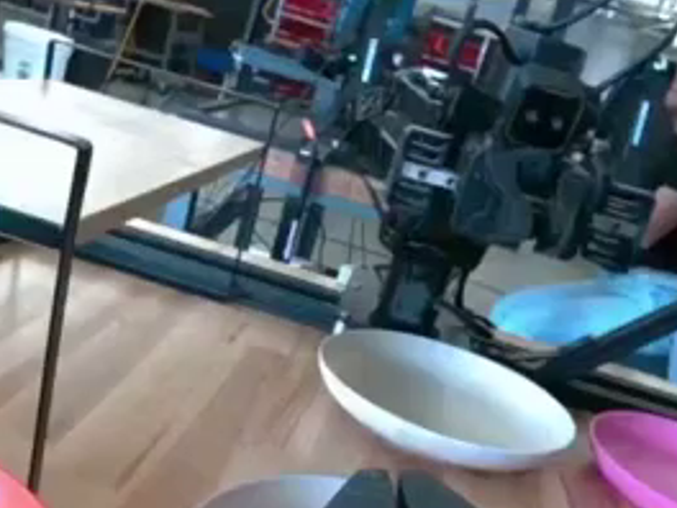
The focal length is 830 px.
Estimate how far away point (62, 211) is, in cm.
34.7
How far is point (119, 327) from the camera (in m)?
0.645
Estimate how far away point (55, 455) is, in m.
0.453
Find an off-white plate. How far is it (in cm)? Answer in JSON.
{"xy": [455, 409], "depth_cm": 65.5}
